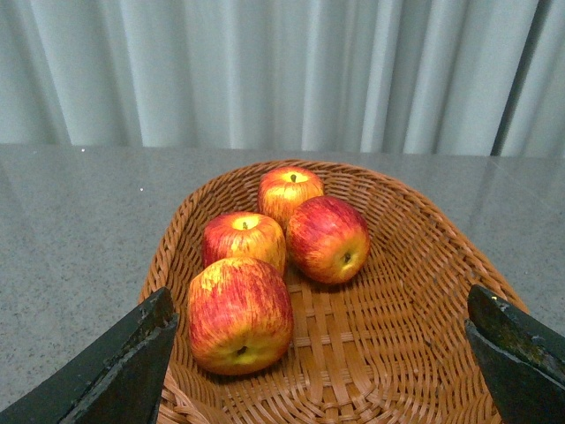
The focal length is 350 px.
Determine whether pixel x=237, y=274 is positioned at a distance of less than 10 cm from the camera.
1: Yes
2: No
2
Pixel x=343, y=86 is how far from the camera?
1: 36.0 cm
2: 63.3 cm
2
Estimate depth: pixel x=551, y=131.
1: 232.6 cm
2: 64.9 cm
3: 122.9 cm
2
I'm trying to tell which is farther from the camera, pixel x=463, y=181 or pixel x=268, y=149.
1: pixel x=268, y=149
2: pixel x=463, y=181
1
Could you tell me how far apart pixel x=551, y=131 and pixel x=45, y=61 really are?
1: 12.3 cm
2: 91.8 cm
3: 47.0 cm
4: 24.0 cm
2
